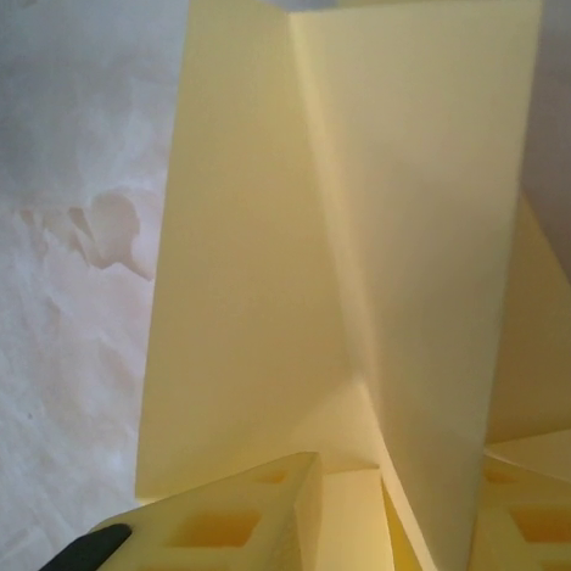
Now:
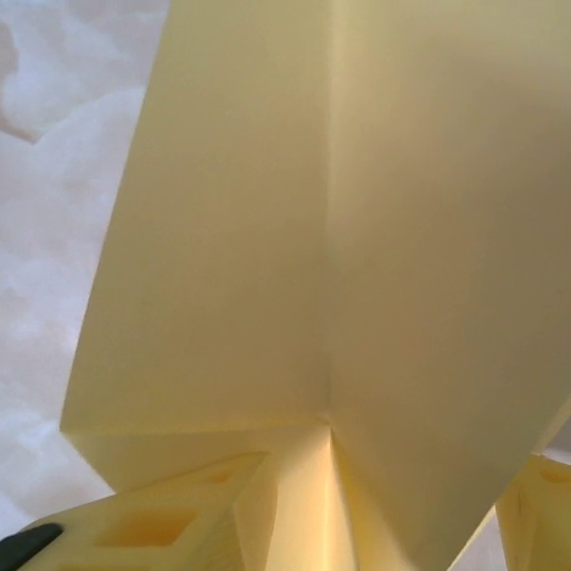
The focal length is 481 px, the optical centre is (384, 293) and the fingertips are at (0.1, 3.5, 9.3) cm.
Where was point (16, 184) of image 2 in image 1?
[140, 309]
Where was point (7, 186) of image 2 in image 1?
[135, 310]
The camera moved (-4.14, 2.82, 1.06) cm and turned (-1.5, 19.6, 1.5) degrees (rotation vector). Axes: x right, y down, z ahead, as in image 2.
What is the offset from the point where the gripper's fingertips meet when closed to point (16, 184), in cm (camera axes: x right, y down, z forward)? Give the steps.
Same point in image 1: (140, 309)
Lens distortion: small
With the camera's turn undone = (140, 309) rotated by (1.5, -19.6, -1.5) degrees = (-122, 310)
Disparity in x = -122 - 16 = -138 px
Pixels from centre = -122 - 384 = -506 px
Depth = (focal length * move right - pixels from centre * move ahead) / disparity = (481 * (-4.14) - (-506) * 1.06) / (-138) = (-1991.34 - (-536.36)) / (-138) = -1454.98 / (-138) = 10.5 cm
Right of the camera: about -8.2 cm
Down from the camera: about -2.4 cm
From the fingertips = (right, down, depth) - fingertips = (-8.2, -2.4, 10.5) - (0.1, 3.5, 9.3) = (-8.3, -5.9, 1.2) cm
Is that point where the fingertips would close? no
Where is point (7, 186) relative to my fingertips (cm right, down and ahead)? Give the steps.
Same point in image 1: (135, 310)
Lens distortion: small
With the camera's turn undone = (135, 310) rotated by (1.5, -19.6, -1.5) degrees = (-130, 312)
Disparity in x = -130 - 7 = -137 px
Pixels from centre = -130 - 384 = -514 px
Depth = (focal length * move right - pixels from centre * move ahead) / disparity = (481 * (-4.14) - (-514) * 1.06) / (-137) = (-1991.34 - (-544.84)) / (-137) = -1446.5 / (-137) = 10.6 cm
Right of the camera = (x - centre x) * depth / focal length = (7 - 384) * 10.6 / 481 = -8.3 cm
Down from the camera = (y - centre y) * depth / focal length = (186 - 293) * 10.6 / 481 = -2.4 cm
From the fingertips = (right, down, depth) - fingertips = (-8.3, -2.4, 10.6) - (0.1, 3.5, 9.3) = (-8.4, -5.9, 1.3) cm
Is that point where the fingertips would close? no
